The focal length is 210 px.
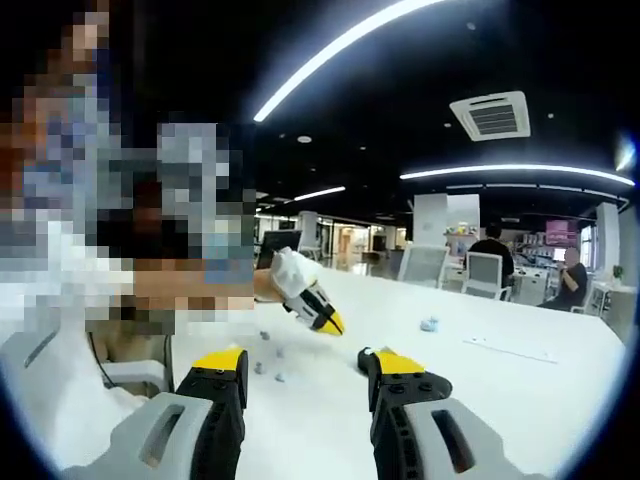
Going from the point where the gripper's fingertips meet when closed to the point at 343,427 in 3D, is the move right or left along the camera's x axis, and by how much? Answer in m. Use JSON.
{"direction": "right", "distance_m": 0.028}

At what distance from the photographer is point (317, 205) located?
16.773 feet

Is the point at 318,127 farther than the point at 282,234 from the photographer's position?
Yes

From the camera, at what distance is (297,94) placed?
2.025 meters

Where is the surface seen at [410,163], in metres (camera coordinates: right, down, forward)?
(1.869, -1.693, 3.415)

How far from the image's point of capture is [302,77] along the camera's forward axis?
1.525 m

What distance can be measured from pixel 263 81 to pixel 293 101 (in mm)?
509

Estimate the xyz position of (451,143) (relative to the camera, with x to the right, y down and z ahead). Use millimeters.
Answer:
(2118, -1660, 2354)

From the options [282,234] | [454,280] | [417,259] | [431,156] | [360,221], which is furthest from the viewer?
[360,221]

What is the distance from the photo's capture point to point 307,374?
0.315 metres

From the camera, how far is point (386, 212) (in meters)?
4.961

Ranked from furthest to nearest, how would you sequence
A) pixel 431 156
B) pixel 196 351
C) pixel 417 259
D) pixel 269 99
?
1. pixel 431 156
2. pixel 269 99
3. pixel 417 259
4. pixel 196 351

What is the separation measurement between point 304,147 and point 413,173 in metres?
2.274

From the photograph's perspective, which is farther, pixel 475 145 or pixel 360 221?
pixel 360 221

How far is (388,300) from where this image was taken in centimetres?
80.0

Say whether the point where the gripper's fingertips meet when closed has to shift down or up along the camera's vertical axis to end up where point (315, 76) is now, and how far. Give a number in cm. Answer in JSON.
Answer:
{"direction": "up", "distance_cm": 195.4}

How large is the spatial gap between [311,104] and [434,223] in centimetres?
423.7

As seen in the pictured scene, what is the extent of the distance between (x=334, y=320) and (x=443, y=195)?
5.617m

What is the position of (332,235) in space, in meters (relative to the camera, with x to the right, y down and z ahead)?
(0.506, -0.424, 5.057)

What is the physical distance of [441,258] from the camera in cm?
150.5

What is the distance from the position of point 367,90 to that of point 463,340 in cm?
249.4

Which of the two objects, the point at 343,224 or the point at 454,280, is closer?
the point at 454,280

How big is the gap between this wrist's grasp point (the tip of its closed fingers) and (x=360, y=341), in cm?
36.7

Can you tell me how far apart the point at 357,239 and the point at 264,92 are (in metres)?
3.841

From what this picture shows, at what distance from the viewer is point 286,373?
0.312m

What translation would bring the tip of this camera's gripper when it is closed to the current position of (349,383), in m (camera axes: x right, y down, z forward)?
(0.050, 0.154, 0.161)

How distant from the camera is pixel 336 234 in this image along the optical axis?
505.1 centimetres
